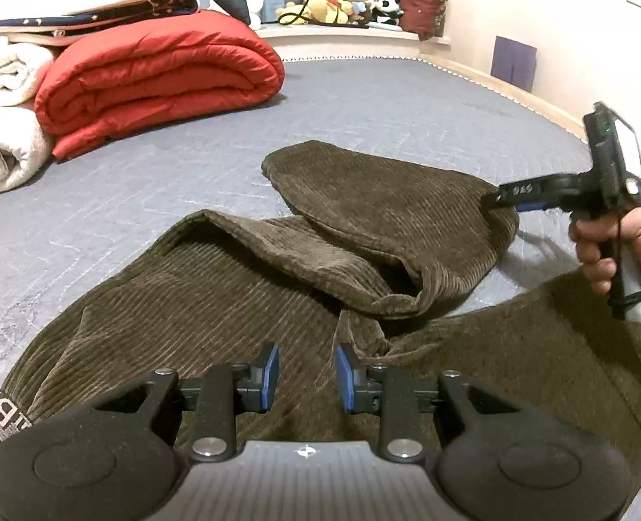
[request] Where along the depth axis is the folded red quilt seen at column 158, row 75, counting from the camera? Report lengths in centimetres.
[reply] 55.8 centimetres from the camera.
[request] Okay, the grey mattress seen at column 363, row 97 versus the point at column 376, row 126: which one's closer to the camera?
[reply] Looks like the point at column 376, row 126.
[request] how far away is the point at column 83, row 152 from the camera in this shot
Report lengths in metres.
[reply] Around 0.586 metres.
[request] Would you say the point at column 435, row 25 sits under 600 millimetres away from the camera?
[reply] nope
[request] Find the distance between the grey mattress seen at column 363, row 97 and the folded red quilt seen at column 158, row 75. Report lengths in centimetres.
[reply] 51.8 centimetres or so.
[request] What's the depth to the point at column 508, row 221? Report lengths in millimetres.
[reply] 344 millimetres from the camera.
